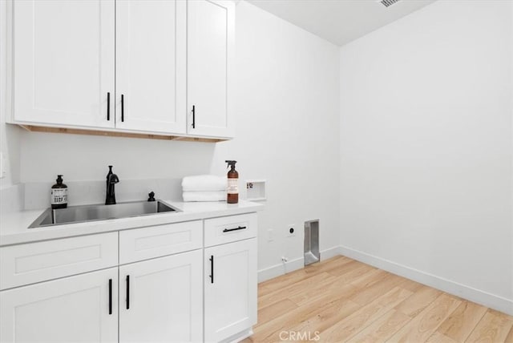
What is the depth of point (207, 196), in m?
1.80
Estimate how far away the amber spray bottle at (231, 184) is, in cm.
170.4
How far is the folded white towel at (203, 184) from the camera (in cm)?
185.4
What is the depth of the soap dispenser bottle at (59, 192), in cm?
151.6
